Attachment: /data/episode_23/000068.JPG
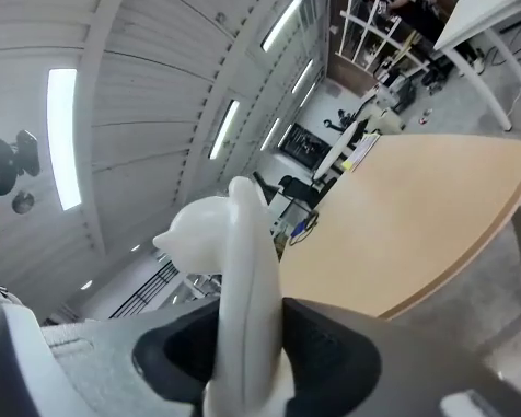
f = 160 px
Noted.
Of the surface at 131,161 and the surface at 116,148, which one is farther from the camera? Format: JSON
{"value": "surface at 131,161"}

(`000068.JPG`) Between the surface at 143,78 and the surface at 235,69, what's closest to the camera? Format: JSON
{"value": "surface at 143,78"}

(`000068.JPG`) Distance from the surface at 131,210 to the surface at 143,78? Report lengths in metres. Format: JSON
{"value_m": 1.70}

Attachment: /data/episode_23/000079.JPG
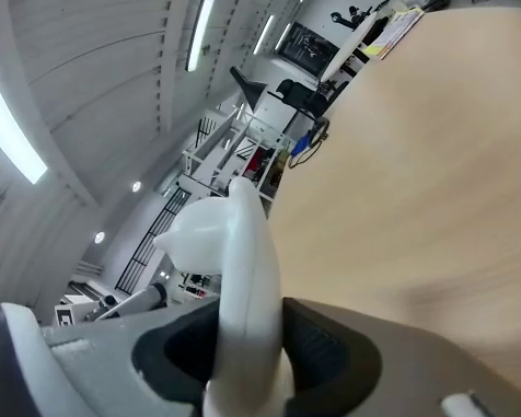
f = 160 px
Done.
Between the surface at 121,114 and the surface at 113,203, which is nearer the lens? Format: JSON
{"value": "surface at 121,114"}

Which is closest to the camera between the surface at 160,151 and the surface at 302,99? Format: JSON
{"value": "surface at 302,99"}

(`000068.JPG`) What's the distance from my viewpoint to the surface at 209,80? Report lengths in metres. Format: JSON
{"value_m": 1.80}

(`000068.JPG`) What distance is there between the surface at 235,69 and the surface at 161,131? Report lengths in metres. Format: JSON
{"value_m": 1.25}

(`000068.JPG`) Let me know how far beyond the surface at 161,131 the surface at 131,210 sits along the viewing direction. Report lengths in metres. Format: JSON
{"value_m": 0.30}

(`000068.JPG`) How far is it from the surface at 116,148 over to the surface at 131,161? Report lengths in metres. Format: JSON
{"value_m": 0.29}

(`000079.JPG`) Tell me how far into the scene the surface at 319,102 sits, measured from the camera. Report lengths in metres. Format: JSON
{"value_m": 1.68}

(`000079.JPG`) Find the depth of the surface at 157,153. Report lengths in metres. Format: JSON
{"value_m": 2.37}

